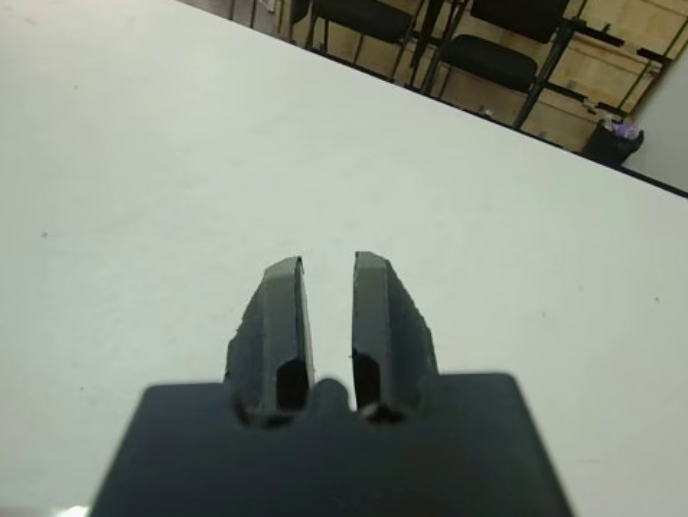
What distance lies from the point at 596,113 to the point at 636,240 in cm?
235.3

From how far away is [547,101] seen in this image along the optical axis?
2390 millimetres

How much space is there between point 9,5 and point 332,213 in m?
0.441

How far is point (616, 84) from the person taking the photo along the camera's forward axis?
224.9 cm

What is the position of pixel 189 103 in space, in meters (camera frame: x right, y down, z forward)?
(-0.137, -0.137, 0.387)

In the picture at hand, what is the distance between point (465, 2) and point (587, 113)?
2.861 feet

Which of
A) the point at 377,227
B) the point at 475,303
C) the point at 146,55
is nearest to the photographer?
the point at 475,303

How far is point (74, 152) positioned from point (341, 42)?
99.61 inches

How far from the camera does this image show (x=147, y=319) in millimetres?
211

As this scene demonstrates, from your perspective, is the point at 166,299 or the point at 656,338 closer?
the point at 166,299

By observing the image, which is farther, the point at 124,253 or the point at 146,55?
the point at 146,55

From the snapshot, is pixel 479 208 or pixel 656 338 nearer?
pixel 656 338

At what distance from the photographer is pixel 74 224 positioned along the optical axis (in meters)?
0.247

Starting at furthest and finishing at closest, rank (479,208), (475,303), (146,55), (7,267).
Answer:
(146,55), (479,208), (475,303), (7,267)

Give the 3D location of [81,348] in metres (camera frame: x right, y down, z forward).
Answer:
(-0.119, 0.041, 0.191)

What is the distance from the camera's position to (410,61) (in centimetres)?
237.6

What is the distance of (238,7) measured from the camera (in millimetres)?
2716

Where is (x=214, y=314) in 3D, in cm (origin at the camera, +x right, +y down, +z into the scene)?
(-6.9, 2.9, 22.3)

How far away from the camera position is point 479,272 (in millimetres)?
303

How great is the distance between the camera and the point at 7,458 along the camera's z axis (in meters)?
0.150

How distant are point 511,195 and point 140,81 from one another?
352mm

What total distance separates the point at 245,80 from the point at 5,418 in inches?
14.96

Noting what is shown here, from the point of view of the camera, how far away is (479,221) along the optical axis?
1.155ft
